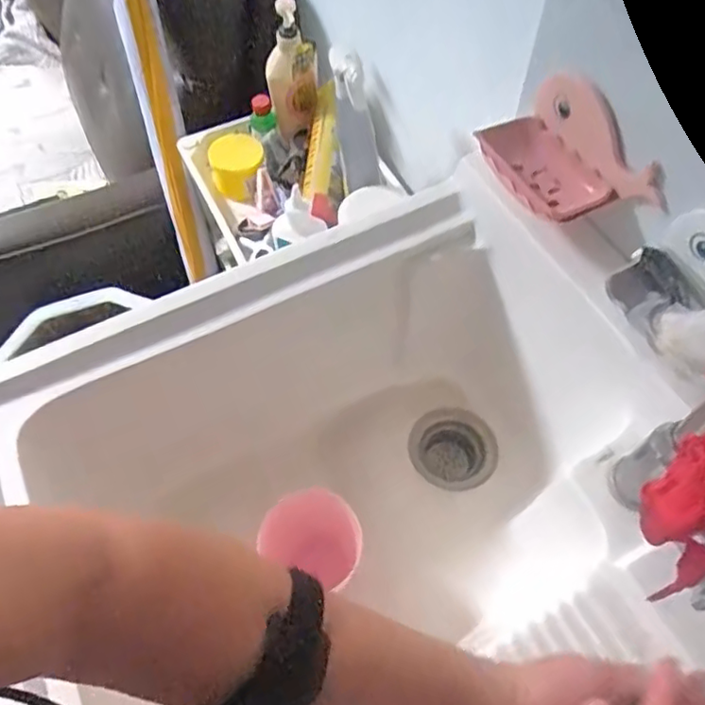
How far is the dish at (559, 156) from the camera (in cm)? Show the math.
Edge pixels: (555, 74), (663, 209)
Real span: about 15.7 cm
Span in pixels = sqrt((663 - 555)^2 + (209 - 74)^2) = 173 px
Focal length: about 600 px
Distance from the camera = focal length * real span / span in pixels = 600 * 15.7 / 173 = 54.5 cm
